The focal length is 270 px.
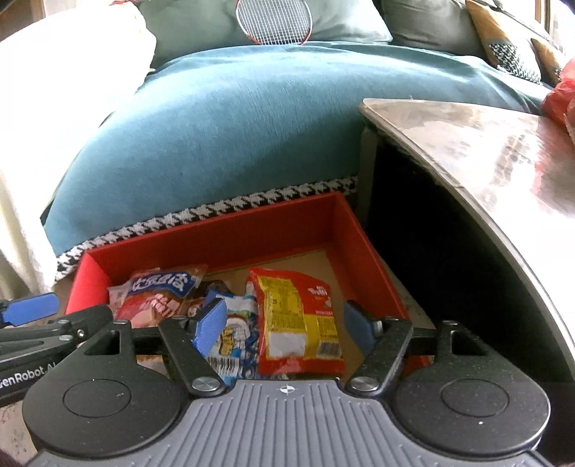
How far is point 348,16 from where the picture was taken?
552mm

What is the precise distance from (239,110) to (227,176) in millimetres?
62

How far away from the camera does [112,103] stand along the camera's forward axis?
0.983 ft

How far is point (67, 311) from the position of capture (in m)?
0.176

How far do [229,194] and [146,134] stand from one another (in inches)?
3.99

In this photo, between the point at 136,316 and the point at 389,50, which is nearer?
the point at 136,316

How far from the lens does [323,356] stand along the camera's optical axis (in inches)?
7.40

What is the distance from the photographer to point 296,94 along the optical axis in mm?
227

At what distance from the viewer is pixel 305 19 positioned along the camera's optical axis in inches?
20.41

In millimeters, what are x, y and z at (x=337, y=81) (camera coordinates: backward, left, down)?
(-237, -52, -168)

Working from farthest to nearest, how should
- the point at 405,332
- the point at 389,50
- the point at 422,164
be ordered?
the point at 389,50
the point at 422,164
the point at 405,332

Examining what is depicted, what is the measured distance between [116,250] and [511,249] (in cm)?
31.5

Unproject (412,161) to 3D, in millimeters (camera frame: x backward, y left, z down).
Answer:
(-166, -86, -58)

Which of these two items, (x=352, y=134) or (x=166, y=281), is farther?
(x=352, y=134)

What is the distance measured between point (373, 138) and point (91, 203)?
0.927 ft

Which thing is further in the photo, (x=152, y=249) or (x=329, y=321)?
(x=152, y=249)

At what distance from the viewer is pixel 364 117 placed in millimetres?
218

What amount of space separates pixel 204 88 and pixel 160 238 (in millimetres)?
173

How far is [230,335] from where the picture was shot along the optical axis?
188mm

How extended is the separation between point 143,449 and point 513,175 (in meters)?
0.234

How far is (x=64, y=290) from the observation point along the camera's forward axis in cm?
24.3

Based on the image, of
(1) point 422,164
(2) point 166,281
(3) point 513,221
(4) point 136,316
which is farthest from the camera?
(2) point 166,281

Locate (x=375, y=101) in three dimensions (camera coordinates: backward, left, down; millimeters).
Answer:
(-214, -81, -132)
